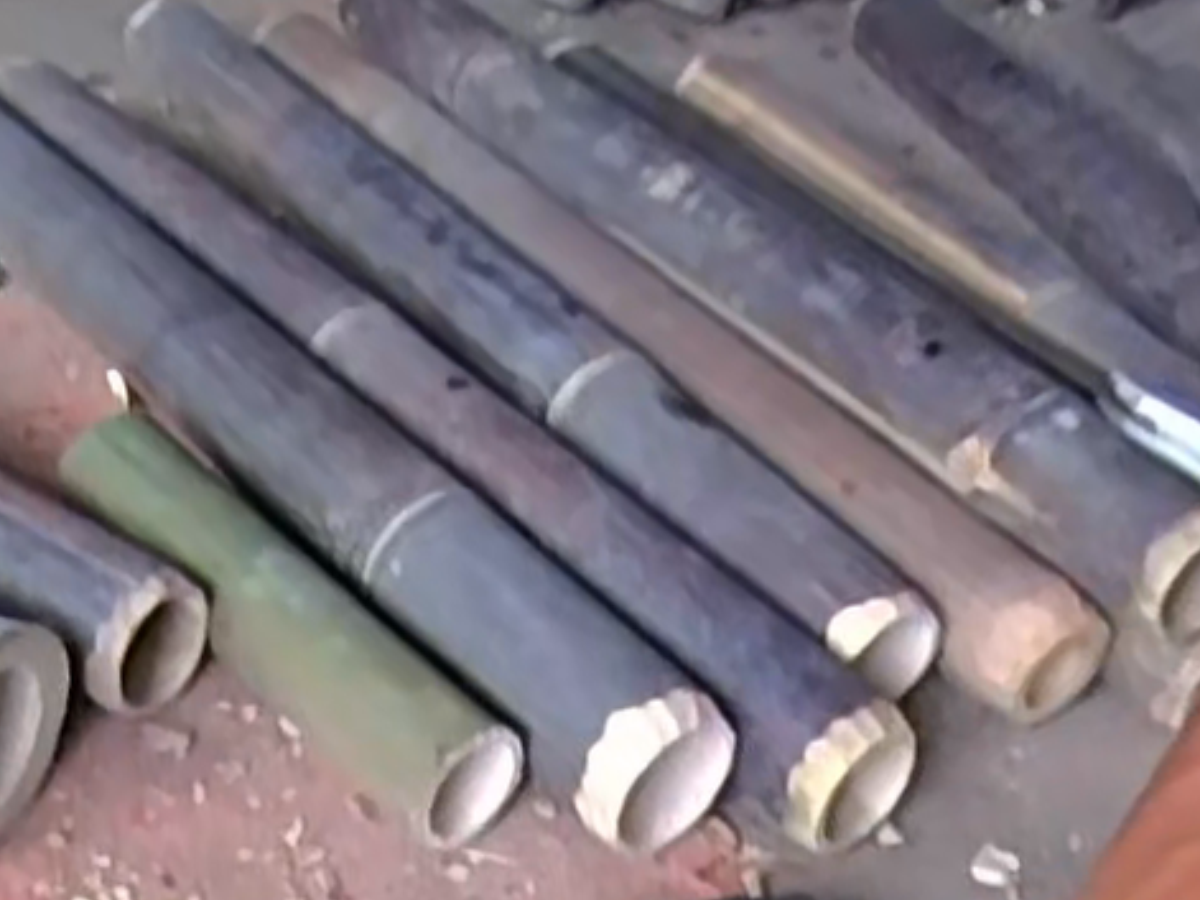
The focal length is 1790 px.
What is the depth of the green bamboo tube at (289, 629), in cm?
67.9
